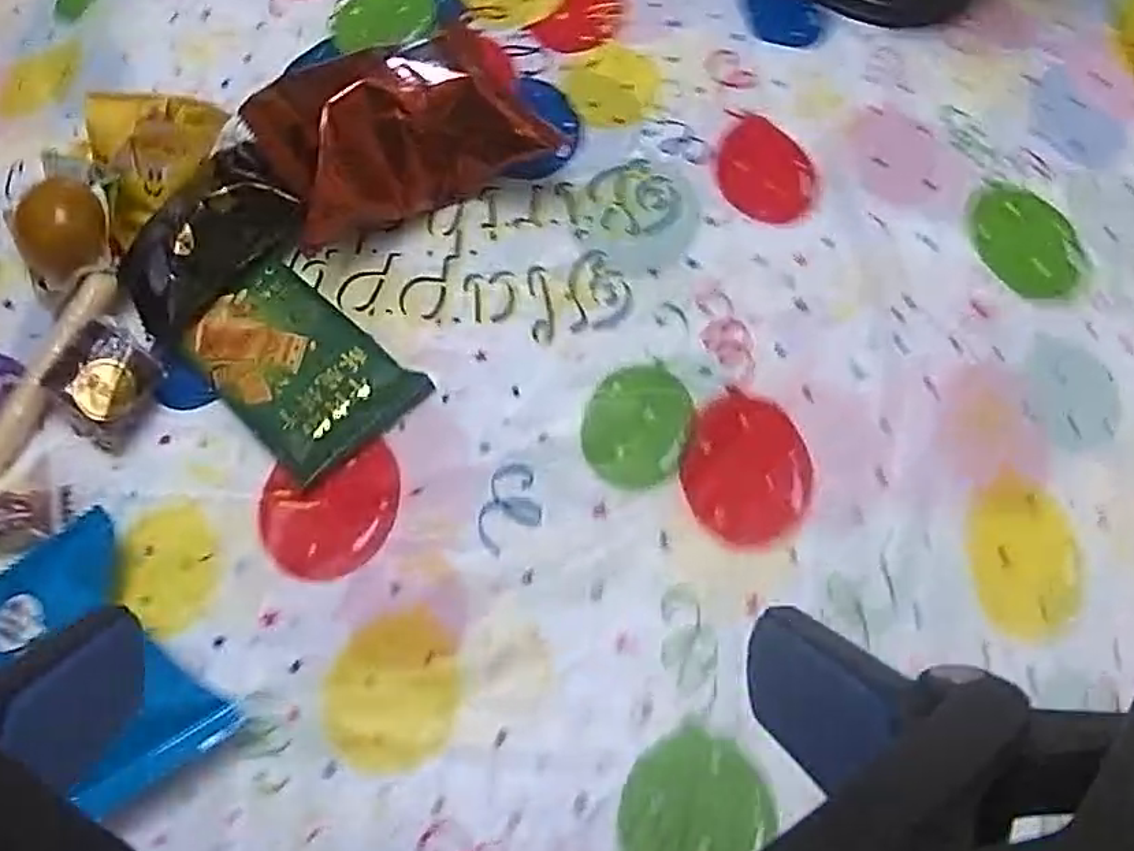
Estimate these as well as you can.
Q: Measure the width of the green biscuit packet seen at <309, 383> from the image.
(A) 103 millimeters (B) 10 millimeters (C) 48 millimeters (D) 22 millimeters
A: C
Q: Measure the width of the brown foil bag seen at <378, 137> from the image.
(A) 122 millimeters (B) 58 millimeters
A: B
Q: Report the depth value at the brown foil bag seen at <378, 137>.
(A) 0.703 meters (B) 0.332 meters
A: B
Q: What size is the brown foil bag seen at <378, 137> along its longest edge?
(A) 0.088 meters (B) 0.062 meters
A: A
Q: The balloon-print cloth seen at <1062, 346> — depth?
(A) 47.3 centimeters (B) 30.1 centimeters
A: B
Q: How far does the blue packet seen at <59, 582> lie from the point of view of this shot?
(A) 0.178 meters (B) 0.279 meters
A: B
